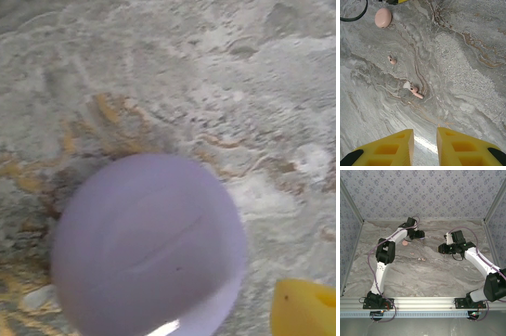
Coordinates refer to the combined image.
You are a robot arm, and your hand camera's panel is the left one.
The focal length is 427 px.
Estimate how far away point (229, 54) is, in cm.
12.6
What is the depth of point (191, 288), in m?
0.096
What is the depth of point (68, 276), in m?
0.091
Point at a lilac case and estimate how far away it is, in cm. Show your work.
Location: (149, 257)
Edge pixels: (77, 330), (222, 184)
Apparent span = √((222 - 77)² + (330 - 184)²) = 206 px
True span ≈ 4.8 cm
Depth = focal length · true span / apparent span = 427 · 4.8 / 206 = 9.9 cm
